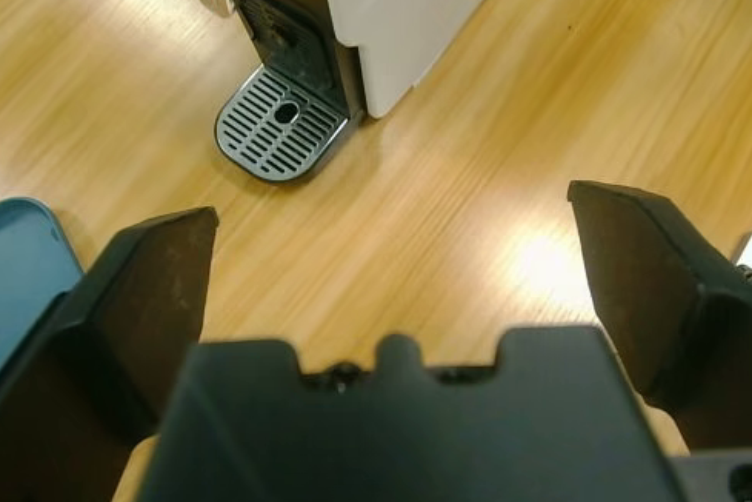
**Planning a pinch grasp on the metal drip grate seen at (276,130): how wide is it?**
About 8.1 centimetres.

